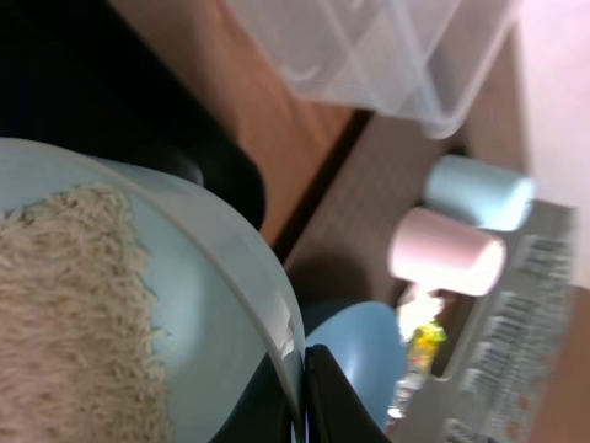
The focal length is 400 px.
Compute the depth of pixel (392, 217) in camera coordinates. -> 37.6 cm from the camera.
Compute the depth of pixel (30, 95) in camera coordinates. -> 14.7 cm from the camera.
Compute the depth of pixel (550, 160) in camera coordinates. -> 67.4 cm from the camera.
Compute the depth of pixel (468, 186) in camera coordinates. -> 38.8 cm from the camera.
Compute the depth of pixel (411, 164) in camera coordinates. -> 37.7 cm from the camera.
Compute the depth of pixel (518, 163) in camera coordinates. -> 64.4 cm from the camera.
